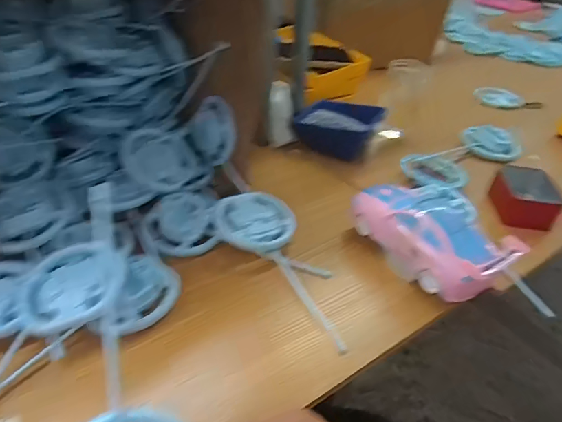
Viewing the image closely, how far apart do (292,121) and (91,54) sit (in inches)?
13.30

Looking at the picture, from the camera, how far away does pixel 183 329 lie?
17.46 inches

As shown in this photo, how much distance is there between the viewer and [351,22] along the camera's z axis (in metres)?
0.982

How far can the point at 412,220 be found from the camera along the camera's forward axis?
469 mm

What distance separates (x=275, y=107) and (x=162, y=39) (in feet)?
0.701

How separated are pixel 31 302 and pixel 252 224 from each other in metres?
0.257

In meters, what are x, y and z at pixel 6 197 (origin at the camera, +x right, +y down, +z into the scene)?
(-0.338, -0.017, 0.497)

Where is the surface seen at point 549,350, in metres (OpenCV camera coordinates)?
(0.799, 0.413, 1.206)

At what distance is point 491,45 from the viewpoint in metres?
1.258

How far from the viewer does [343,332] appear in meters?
0.491

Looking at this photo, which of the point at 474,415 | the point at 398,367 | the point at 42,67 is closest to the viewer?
the point at 42,67

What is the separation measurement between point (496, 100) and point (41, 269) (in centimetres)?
94.7

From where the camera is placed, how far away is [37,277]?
0.426 meters

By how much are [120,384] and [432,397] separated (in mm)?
1006

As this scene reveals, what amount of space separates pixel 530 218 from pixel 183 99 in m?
0.543

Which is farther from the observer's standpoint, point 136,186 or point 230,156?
point 230,156

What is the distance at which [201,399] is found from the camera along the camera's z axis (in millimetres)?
412

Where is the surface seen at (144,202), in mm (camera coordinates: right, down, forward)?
(-185, -11, 548)

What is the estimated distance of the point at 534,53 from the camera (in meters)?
1.207

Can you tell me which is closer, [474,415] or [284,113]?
[284,113]

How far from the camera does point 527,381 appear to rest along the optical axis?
119.8cm

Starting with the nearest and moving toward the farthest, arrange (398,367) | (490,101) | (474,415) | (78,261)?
(78,261) → (490,101) → (474,415) → (398,367)
